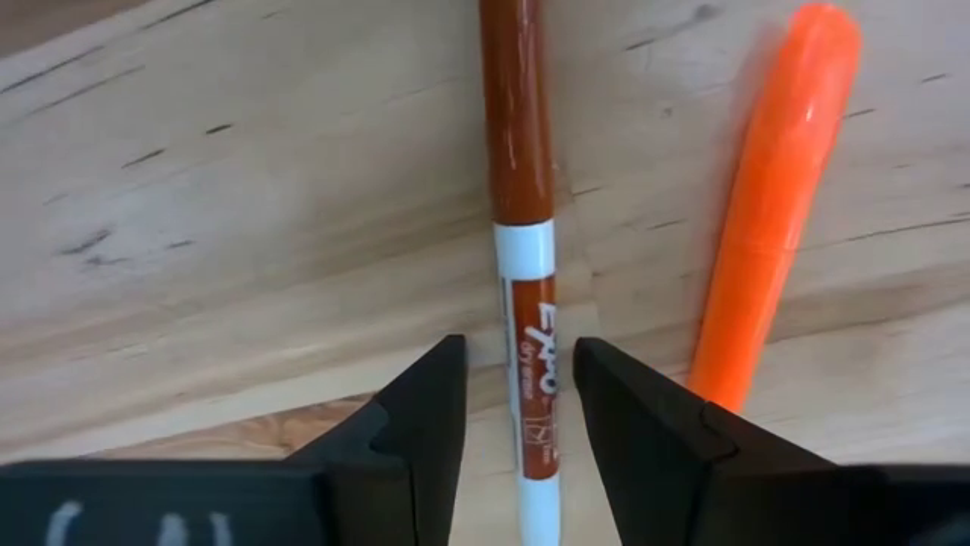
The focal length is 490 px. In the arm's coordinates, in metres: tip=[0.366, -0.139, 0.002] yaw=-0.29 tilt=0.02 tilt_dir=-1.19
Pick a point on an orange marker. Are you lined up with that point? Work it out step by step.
Orange marker: pixel (793, 129)
Spot straight below the gripper: (534, 362)
Gap right in the image: about 0.047 m
Gap up in the image: about 0.049 m
Image right, in the arm's axes = (cos(yaw), sin(yaw)) = (cos(-0.29), sin(-0.29)) = (0.958, -0.286)
Image up, in the arm's axes = (-sin(yaw), cos(yaw)) = (0.286, 0.958)
Move = gap right * image right + gap up * image up = 0.047 * (0.958, -0.286) + 0.049 * (0.286, 0.958) = (0.059, 0.034) m
Target = tip + move = (0.366, -0.139) + (0.059, 0.034) = (0.425, -0.105) m
Distance to move = sqrt(0.059^2 + 0.034^2) = 0.068 m
Lined up (within 0.02 m)? 0.068 >= 0.02, so no
